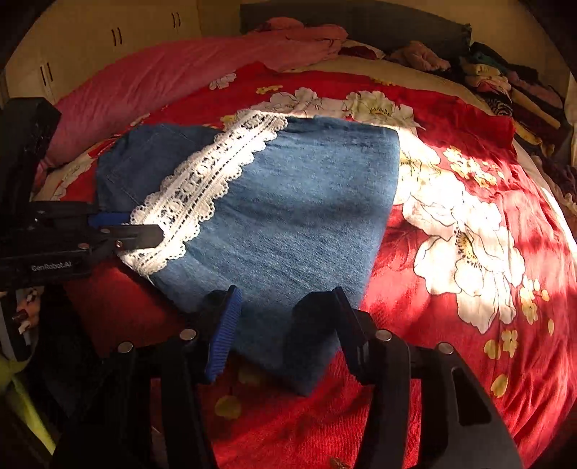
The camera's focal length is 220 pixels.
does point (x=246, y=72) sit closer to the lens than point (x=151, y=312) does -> no
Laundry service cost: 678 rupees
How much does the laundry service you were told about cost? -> The laundry service costs 678 rupees.
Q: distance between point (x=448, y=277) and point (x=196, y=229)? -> Roughly 7 inches.
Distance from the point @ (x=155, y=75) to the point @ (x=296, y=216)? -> approx 23 inches
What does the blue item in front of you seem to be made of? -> It seems to be made of denim.
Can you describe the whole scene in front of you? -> I see a bed with a red floral cover, and a blue denim item with a white lace band is spread on it. Black gripper parts reach in from the left and the bottom. Behind are pink bedding, a pile of clothes on the right and pale cupboards on the left.
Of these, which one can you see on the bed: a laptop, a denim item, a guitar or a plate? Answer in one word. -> Denim
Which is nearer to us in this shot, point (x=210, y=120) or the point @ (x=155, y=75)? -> Pretty sure it's point (x=210, y=120).
